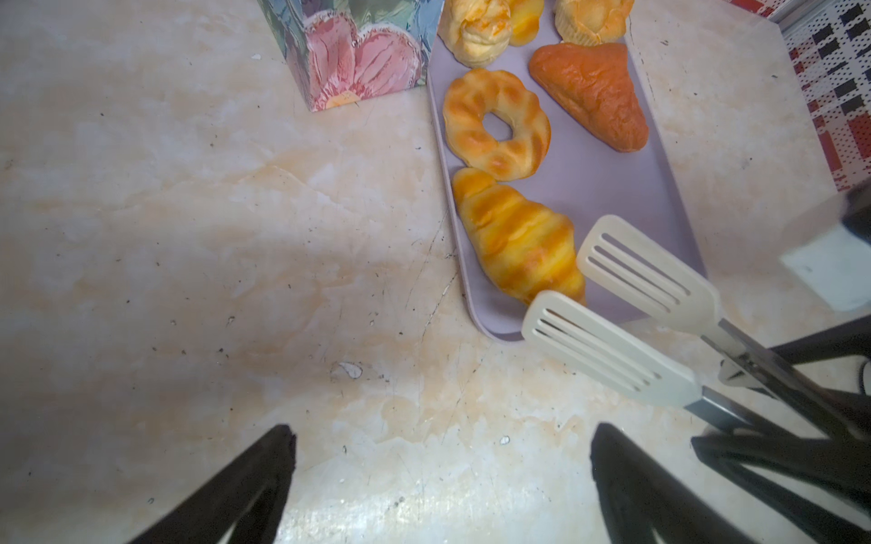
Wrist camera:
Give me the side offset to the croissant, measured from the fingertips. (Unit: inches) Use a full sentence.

I need to move sideways to line up with the croissant, and the move is 2.3in to the right.

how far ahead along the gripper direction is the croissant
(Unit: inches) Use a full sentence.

Along the tool axis, the croissant sits beyond the tool tip by 5.9in.

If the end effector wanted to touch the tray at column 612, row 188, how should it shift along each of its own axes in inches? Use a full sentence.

Your fingertips get to the tray if you move the hand 7.2in to the right, 0.5in up and 10.3in forward.

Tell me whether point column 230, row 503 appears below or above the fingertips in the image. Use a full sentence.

Point column 230, row 503 appears below the fingertips in the image.

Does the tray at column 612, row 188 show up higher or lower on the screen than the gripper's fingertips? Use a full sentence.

In the 2D image, the tray at column 612, row 188 appears higher than the gripper's fingertips.

